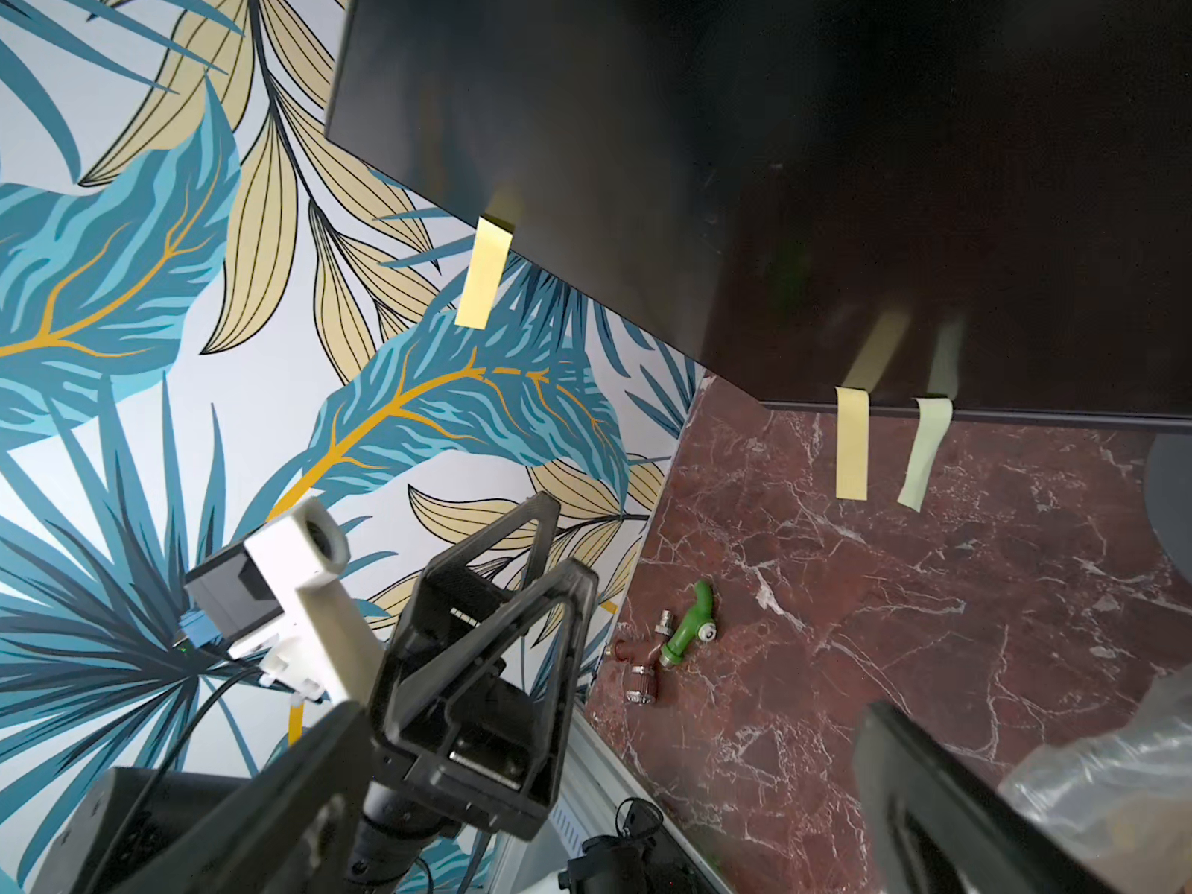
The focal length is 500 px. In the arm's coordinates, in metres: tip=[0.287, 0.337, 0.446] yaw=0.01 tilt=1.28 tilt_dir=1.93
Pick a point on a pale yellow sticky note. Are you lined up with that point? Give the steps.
Pale yellow sticky note: pixel (490, 240)
Spot straight below the gripper: (1114, 824)
Gap right in the picture ≈ -0.087 m
Gap up in the picture ≈ 0.237 m
Picture right, in the arm's axes = (cos(yaw), sin(yaw)) = (cos(0.01), sin(0.01)) = (1.000, 0.010)
Picture up, in the arm's axes = (-sin(yaw), cos(yaw)) = (-0.010, 1.000)
Move = gap right × picture right + gap up × picture up = -0.087 × (1.000, 0.010) + 0.237 × (-0.010, 1.000) = (-0.089, 0.236) m
Goal = tip + move = (0.287, 0.337) + (-0.089, 0.236) = (0.198, 0.573) m
Length of the move = √((-0.089)² + 0.236²) = 0.252 m
Lined up (within 0.02 m)? 0.252 ≥ 0.02, so no
